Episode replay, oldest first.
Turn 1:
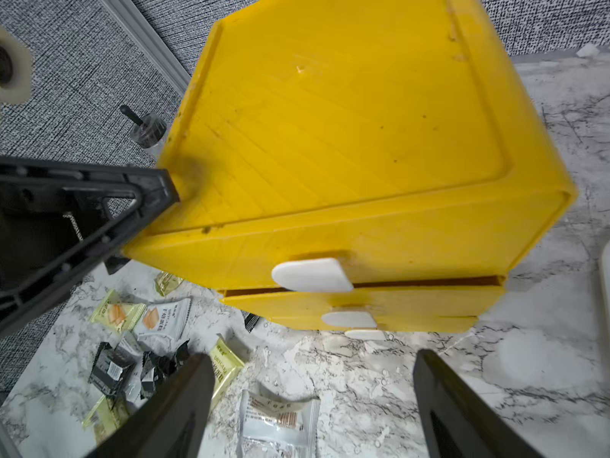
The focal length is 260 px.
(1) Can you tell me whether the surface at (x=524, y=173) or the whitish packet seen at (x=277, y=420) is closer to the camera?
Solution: The surface at (x=524, y=173)
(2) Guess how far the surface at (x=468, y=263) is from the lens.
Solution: 11.6 cm
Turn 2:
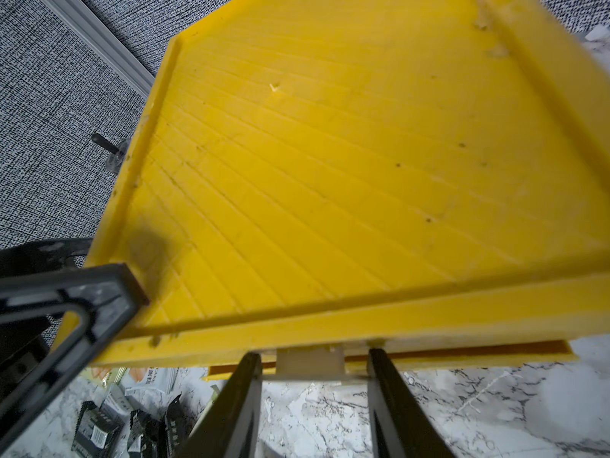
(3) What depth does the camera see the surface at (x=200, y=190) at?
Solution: 11.6 cm
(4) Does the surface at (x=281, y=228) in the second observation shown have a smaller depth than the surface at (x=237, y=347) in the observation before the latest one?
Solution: Yes
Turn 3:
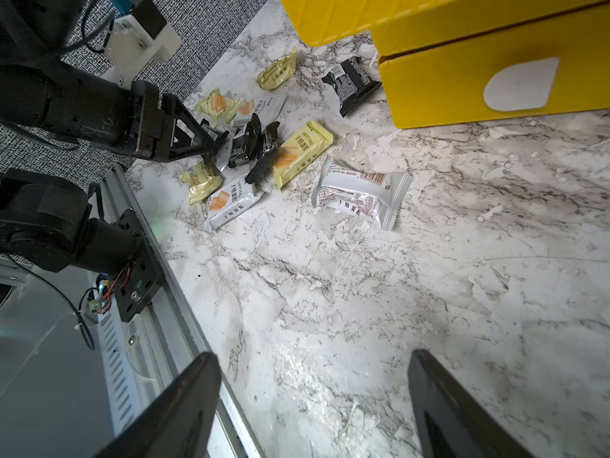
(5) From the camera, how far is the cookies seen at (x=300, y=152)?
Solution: 29.9 cm
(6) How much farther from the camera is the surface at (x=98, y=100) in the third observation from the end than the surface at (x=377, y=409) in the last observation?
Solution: 41.6 cm
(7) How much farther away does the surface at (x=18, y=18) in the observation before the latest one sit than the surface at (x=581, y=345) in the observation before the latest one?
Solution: 27.7 cm
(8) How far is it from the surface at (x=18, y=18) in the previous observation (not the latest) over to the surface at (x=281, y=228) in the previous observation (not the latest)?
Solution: 73.7 cm
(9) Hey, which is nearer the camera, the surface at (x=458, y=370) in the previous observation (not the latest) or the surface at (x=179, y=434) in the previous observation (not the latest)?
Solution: The surface at (x=458, y=370) in the previous observation (not the latest)
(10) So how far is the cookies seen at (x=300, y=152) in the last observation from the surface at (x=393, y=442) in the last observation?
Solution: 25.7 cm
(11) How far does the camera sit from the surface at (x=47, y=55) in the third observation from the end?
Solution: 51.2 cm
